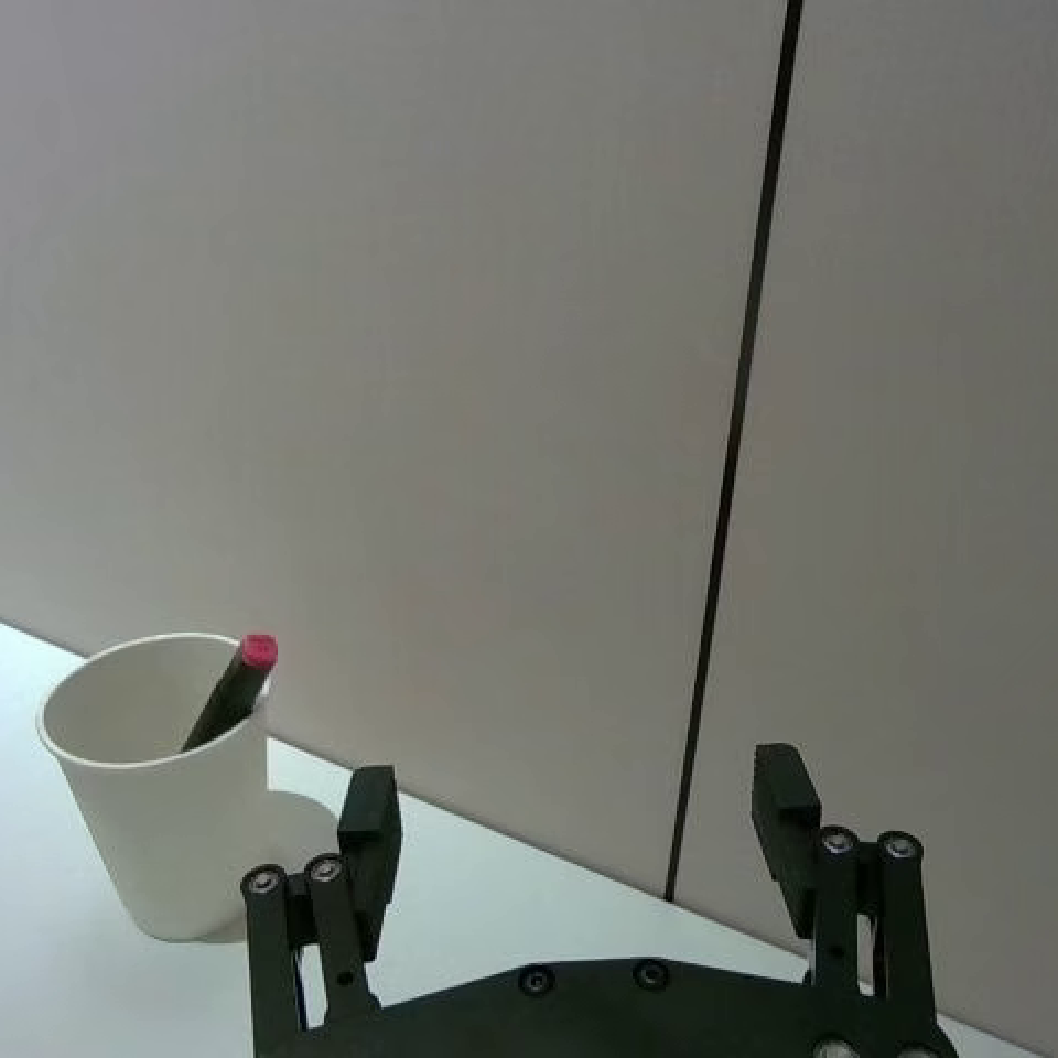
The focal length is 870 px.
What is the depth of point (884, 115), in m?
0.243
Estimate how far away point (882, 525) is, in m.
0.290
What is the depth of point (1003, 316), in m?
0.249
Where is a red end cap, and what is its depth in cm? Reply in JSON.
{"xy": [258, 649], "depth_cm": 33.0}
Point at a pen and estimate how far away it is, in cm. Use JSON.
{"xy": [234, 695], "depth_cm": 34.0}
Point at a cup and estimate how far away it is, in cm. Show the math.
Pixel: (175, 821)
Opposite edges: (87, 826), (265, 738)
Span in the image = √((265 − 87)² + (826 − 738)²) = 199 px
True span ≈ 7.6 cm
Distance = focal length × true span / span in the image = 870 × 7.6 / 199 = 33.2 cm
